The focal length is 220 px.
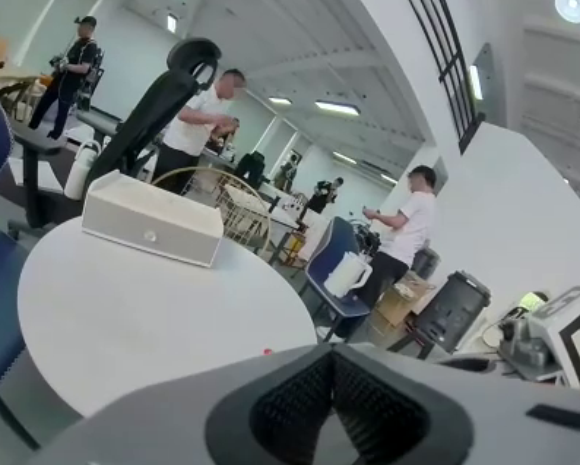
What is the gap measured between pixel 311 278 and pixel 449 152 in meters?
3.090

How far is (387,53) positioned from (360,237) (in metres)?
1.757

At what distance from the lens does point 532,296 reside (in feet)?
5.963

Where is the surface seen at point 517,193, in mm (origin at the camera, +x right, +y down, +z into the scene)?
(3394, -632, 2242)

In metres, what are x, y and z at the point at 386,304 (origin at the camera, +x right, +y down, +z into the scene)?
(1.105, 0.855, 2.328)

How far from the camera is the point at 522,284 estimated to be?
198.0cm

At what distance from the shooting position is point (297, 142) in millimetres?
5698

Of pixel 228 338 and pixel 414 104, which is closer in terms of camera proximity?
pixel 228 338

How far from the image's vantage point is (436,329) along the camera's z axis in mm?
2143

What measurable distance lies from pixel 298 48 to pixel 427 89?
2.133m

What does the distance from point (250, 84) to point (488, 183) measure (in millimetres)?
6018

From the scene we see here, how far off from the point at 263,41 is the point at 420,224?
3.989 m

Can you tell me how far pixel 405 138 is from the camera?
11.385ft

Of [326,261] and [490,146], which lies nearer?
[326,261]

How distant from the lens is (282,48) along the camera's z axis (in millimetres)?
3158

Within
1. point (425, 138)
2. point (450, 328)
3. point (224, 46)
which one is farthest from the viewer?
point (224, 46)

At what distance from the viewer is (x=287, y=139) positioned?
5.807 meters

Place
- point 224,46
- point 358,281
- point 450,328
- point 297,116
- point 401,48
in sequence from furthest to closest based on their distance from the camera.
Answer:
point 297,116
point 224,46
point 450,328
point 401,48
point 358,281

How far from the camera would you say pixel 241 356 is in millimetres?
288

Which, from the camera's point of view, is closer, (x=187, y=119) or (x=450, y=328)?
(x=187, y=119)

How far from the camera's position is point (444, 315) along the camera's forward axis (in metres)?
2.121

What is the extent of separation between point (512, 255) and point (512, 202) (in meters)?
0.832

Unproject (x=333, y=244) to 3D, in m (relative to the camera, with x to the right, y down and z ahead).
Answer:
(0.262, 0.075, 1.307)
